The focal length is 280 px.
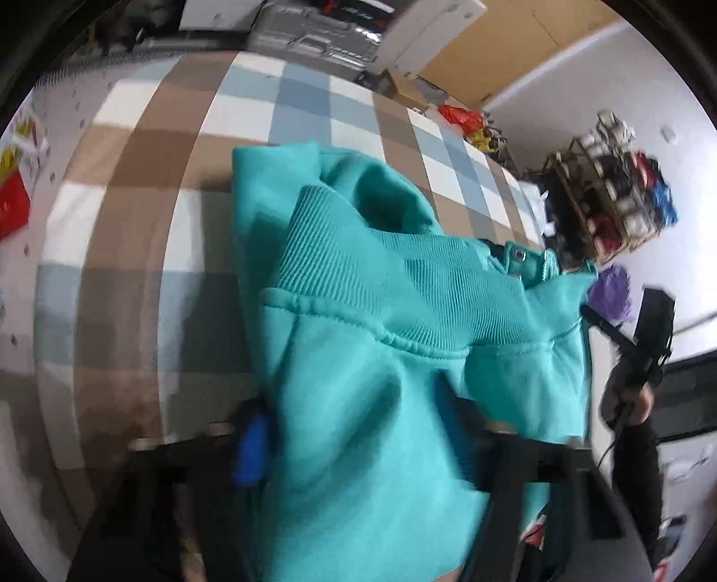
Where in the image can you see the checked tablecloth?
[148, 179]

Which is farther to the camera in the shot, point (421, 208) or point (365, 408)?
point (421, 208)

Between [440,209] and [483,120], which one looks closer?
[440,209]

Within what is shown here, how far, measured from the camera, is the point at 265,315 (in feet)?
0.29

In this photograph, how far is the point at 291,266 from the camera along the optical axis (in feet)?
0.31

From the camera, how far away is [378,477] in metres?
0.07

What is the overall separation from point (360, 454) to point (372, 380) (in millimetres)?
27

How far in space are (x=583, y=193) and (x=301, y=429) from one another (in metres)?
1.59

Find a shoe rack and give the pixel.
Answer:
[623,197]

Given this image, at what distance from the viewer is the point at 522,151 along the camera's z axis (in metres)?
1.44

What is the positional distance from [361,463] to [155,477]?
0.06 m

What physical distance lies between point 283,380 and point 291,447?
2.0 cm

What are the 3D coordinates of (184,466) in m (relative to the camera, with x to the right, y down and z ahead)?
(-0.044, 0.040, 0.051)

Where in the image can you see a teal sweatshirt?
[381, 291]

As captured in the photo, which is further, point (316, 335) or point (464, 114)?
point (464, 114)

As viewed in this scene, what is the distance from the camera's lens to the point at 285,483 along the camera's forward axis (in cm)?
6.3

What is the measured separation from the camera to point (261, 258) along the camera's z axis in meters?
0.12

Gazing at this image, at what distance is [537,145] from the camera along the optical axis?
4.386 feet

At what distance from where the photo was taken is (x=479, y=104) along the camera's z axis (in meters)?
1.60

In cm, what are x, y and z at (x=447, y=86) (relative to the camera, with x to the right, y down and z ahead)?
(64.3, -160.6, 144.7)
